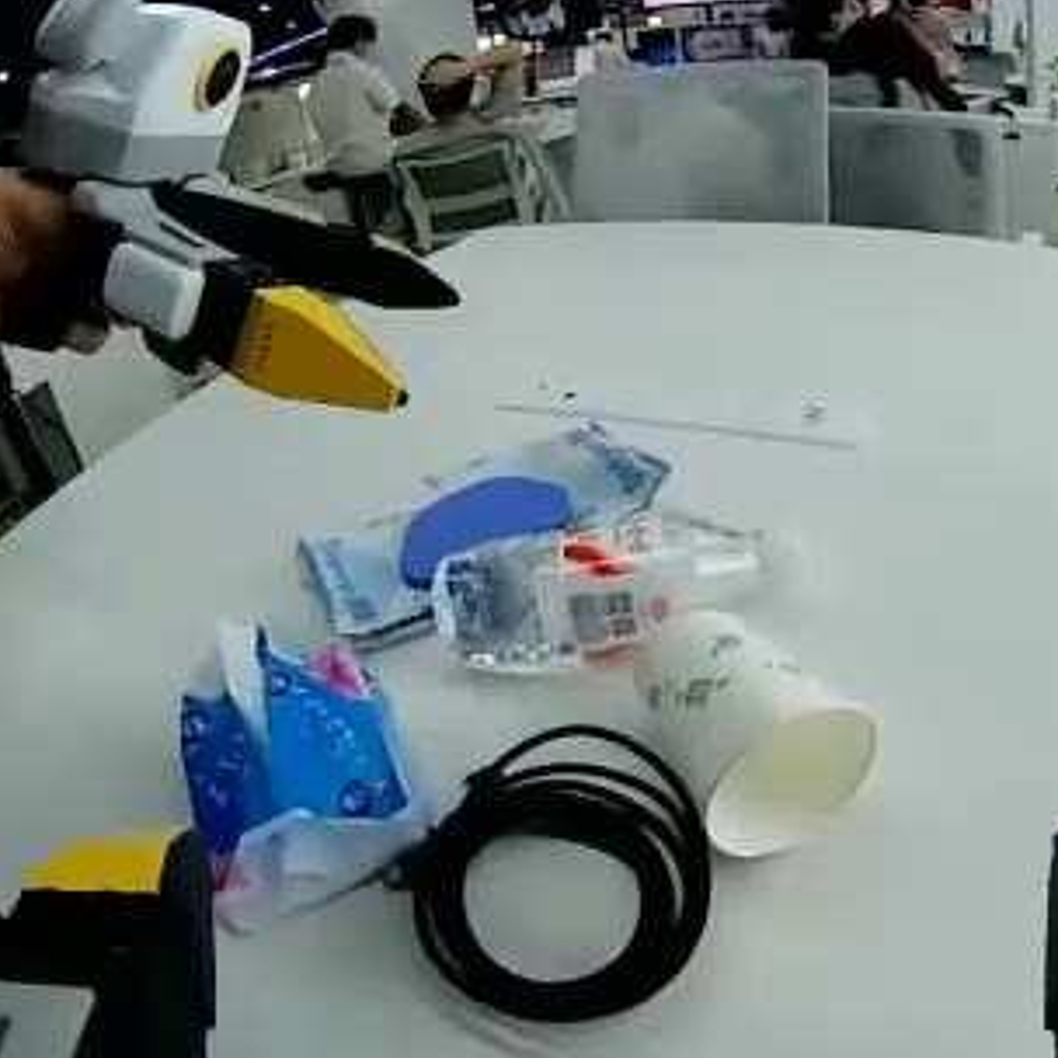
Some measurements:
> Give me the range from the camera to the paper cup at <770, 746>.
23.7 cm
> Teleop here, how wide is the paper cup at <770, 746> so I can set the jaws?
6.1 cm
